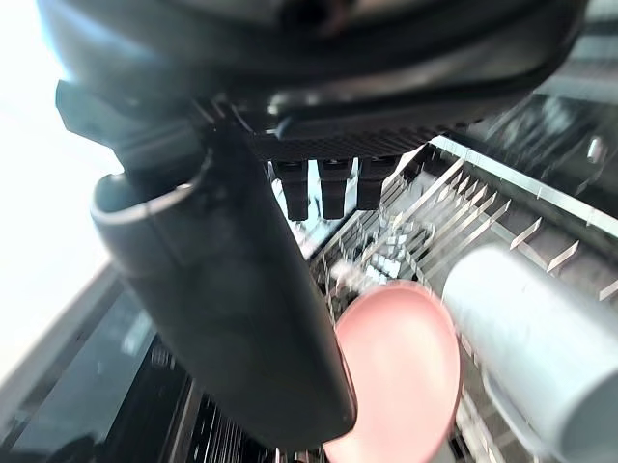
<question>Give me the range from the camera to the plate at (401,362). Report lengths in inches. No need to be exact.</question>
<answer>13 in</answer>
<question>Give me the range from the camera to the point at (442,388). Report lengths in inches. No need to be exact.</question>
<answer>10 in</answer>
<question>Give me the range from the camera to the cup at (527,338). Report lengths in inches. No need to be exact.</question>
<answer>6 in</answer>
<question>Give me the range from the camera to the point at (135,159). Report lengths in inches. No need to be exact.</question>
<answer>2 in</answer>
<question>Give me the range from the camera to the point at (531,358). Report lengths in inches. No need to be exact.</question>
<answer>6 in</answer>
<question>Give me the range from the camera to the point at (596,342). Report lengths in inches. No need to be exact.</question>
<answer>5 in</answer>
